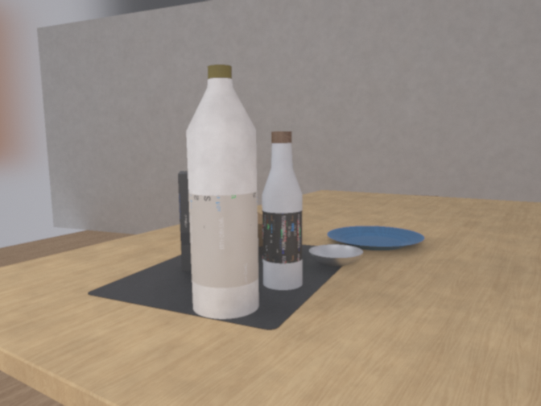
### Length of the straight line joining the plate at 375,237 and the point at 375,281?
29.1cm

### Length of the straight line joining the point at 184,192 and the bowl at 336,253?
30.1cm

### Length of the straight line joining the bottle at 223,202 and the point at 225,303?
12.6cm

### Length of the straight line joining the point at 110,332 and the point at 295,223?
28.6cm

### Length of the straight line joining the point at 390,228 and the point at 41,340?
74.0cm

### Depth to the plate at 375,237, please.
97.7cm

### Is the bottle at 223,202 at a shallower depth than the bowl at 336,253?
Yes

